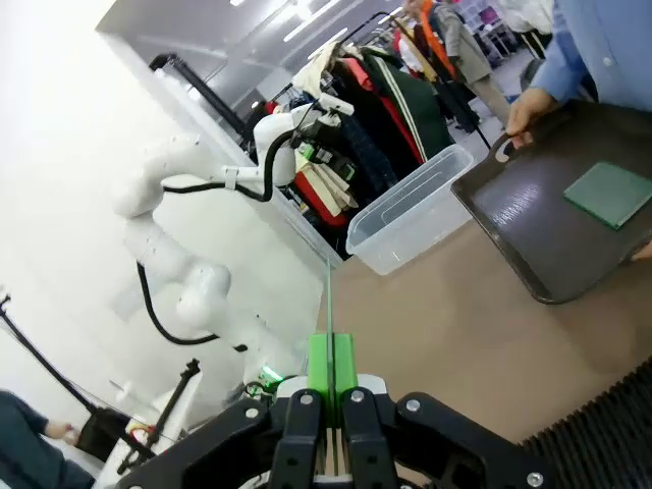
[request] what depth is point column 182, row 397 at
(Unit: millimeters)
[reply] Roughly 1199 mm
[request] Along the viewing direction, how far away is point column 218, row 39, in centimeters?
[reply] Roughly 317.5 cm
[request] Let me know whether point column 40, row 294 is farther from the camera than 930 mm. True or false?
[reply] True
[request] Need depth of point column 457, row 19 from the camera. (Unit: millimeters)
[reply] Roughly 2518 mm
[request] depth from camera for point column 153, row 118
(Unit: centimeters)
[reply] Roughly 176.4 cm
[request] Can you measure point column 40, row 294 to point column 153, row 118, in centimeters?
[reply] Roughly 180.4 cm
